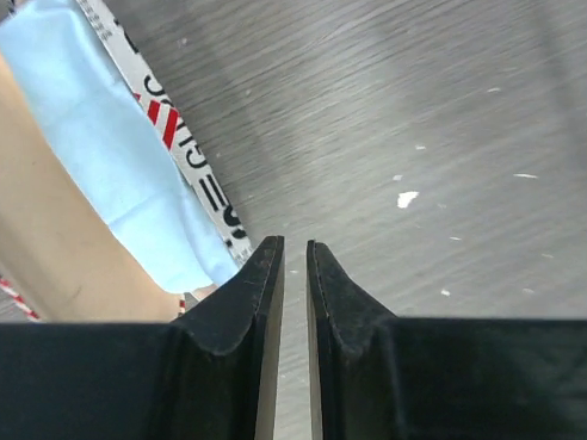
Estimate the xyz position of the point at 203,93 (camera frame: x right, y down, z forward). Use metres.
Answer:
(-0.041, -0.058, 0.210)

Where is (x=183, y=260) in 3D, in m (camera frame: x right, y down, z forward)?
(-0.049, 0.018, 0.211)

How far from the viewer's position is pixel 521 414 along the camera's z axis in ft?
0.10

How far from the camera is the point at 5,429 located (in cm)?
3.0

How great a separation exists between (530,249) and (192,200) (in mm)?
189

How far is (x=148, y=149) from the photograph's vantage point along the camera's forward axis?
184 millimetres

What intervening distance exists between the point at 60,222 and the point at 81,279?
29mm

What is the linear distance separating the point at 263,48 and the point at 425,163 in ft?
0.32

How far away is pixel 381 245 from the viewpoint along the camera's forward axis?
0.25 metres

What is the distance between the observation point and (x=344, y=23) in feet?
0.67

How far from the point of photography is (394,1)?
0.20 m

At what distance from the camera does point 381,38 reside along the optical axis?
20.8 cm

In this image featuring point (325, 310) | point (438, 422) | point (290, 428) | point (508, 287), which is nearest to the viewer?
point (438, 422)

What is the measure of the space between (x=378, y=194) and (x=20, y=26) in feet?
0.55

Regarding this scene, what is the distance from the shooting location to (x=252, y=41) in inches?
7.99

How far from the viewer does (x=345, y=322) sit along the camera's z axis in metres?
0.08

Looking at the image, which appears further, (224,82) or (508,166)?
(508,166)

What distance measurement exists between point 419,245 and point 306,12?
13.1cm

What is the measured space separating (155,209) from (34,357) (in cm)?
17.4

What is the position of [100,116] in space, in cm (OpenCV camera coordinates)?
(-7.7, -4.2, 18.6)

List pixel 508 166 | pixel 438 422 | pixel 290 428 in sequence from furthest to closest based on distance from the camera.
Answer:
1. pixel 290 428
2. pixel 508 166
3. pixel 438 422

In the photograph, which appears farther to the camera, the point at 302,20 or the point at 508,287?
the point at 508,287
